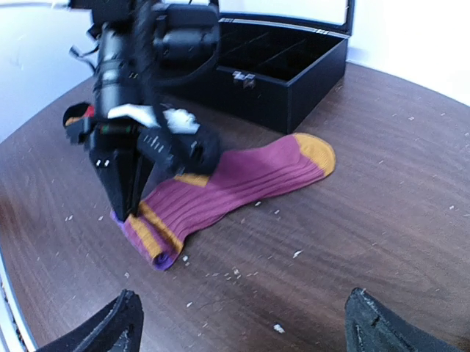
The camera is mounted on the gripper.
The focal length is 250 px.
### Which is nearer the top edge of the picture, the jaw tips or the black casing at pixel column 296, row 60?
the black casing at pixel column 296, row 60

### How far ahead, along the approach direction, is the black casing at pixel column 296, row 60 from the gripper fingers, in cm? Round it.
39

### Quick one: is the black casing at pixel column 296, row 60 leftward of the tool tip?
no

